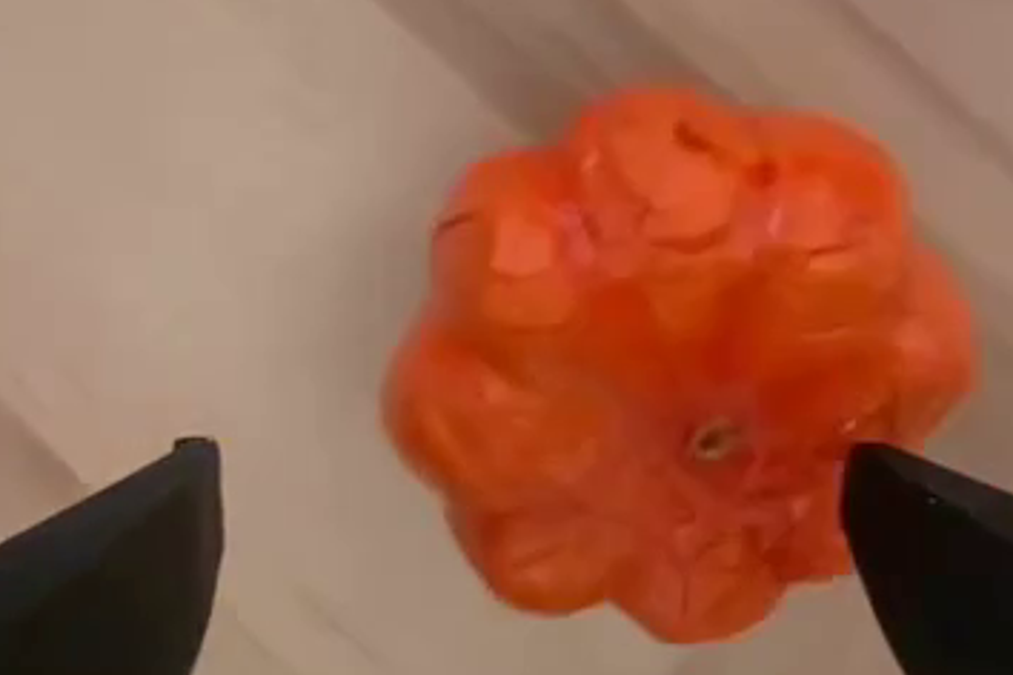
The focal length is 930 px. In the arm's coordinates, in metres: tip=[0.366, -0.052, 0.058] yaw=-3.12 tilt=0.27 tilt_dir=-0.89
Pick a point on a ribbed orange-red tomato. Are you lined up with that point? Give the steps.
Ribbed orange-red tomato: at (682, 401)
Where the gripper would land: (549, 468)
Offset right in the image ≈ 0.016 m
Offset up in the image ≈ 0.008 m
Image right, in the arm's axes = (cos(yaw), sin(yaw)) = (cos(-3.12), sin(-3.12)) = (-1.000, -0.022)
Image up, in the arm's axes = (-sin(yaw), cos(yaw)) = (0.022, -1.000)
Move = offset right × image right + offset up × image up = 0.016 × (-1.000, -0.022) + 0.008 × (0.022, -1.000) = (-0.016, -0.008) m
Target = tip + move = (0.366, -0.052) + (-0.016, -0.008) = (0.350, -0.060) m
Length of the move = √((-0.016)² + (-0.008)²) = 0.018 m
Lined up (within 0.02 m)? 0.018 < 0.02, so yes
